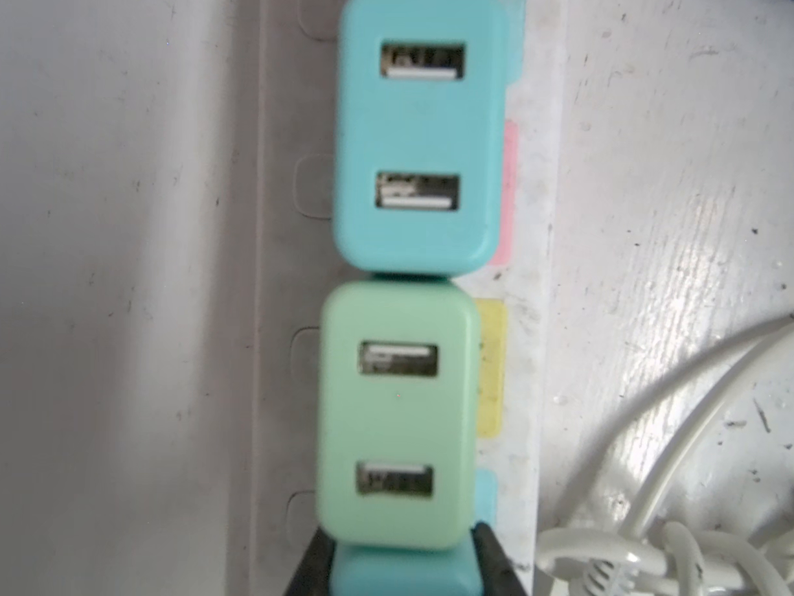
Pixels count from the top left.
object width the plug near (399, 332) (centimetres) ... 2.5
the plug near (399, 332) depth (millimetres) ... 68
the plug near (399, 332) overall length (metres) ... 0.040
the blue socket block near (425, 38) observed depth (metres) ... 0.065
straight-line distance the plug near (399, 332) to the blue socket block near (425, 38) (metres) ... 0.041
